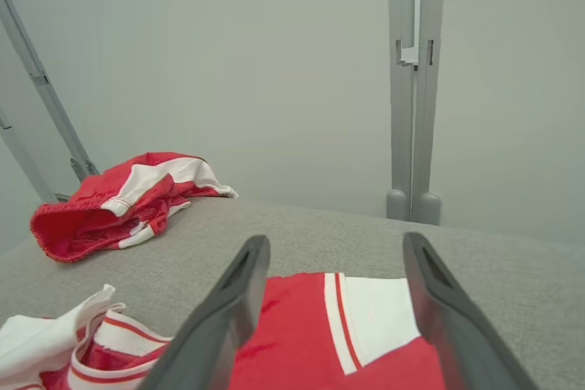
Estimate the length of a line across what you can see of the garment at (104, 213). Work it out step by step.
Real size ≈ 22.8 cm
Endpoints: (38, 243), (210, 167)
Size in pixels = √((210 - 38)² + (243 - 167)²) = 188 px
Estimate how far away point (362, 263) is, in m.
0.303
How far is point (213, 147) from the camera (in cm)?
80.7
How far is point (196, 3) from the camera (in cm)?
62.4
